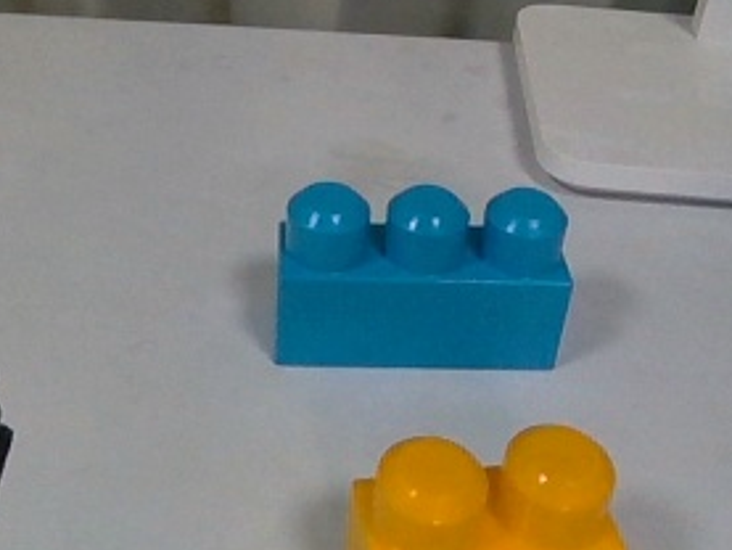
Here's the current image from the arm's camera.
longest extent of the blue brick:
10 centimetres.
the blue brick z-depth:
34 centimetres.
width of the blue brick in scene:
6 centimetres.
